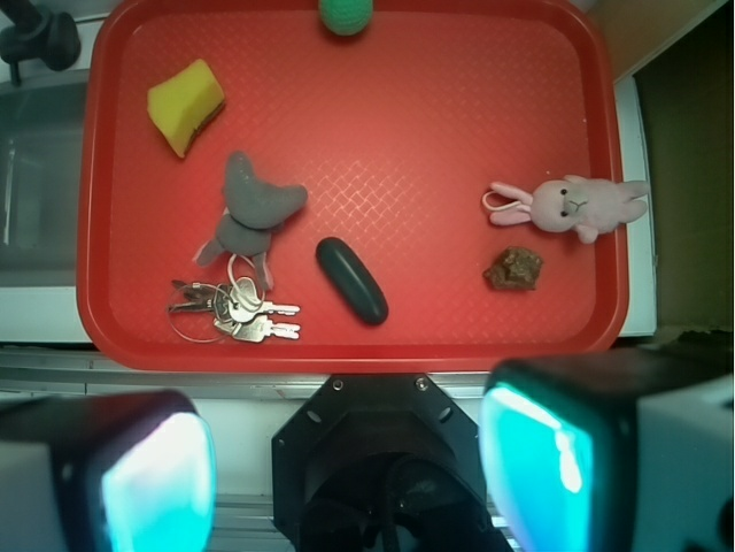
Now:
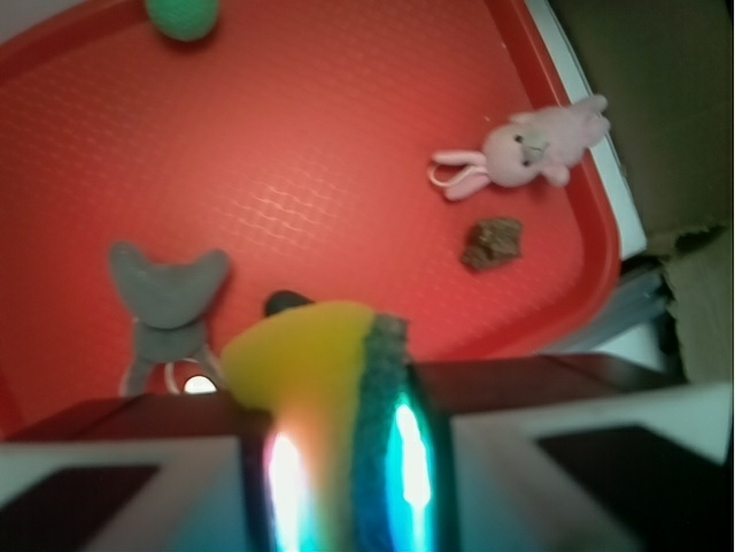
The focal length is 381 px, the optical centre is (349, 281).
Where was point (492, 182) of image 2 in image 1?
[531, 220]
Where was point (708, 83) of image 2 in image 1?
out of view
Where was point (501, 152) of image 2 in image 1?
[546, 198]
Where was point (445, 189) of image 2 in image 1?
[491, 212]
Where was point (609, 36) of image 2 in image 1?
[677, 141]
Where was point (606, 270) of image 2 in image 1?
[604, 334]
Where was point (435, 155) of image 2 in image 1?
[493, 184]
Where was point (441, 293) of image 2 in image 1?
[457, 293]
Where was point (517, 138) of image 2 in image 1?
[562, 191]
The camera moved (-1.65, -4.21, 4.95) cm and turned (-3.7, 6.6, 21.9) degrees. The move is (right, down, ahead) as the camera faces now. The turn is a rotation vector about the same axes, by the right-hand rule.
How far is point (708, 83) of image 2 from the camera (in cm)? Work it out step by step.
Match in image 1: out of view, so can't triangulate
Depth ≈ 20.1 cm
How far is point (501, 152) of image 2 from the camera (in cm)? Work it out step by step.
Match in image 1: (546, 198)
Lens distortion: small
Corrected for the turn = (546, 198) rotated by (3.7, -6.6, -21.9) degrees = (450, 119)
Shift in x = 450 - 501 = -51 px
Pixels from centre = 450 - 349 = 101 px
Depth = (focal length · move right - pixels from centre · move ahead) / shift = (381 · (-1.65) - 101 · 4.95) / (-51) = (-628.65 - 499.95) / (-51) = -1128.6 / (-51) = 22.1 cm
